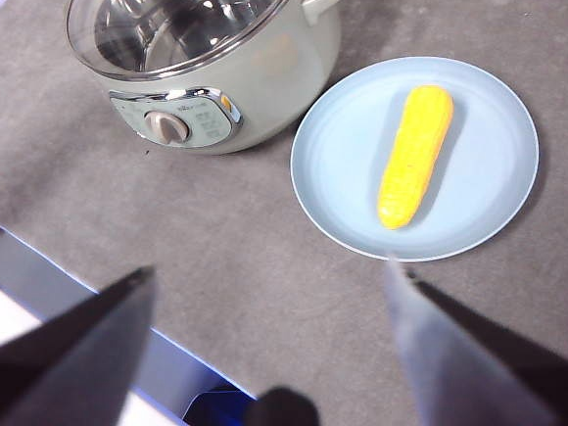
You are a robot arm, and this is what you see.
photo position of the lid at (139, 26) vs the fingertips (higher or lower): higher
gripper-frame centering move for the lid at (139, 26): 14 cm left, 6 cm up
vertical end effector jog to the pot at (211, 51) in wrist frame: 5 cm up
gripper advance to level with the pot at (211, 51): 23 cm
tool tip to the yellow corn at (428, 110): 28 cm
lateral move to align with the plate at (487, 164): 18 cm right
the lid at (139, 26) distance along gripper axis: 38 cm
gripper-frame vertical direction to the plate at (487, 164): down
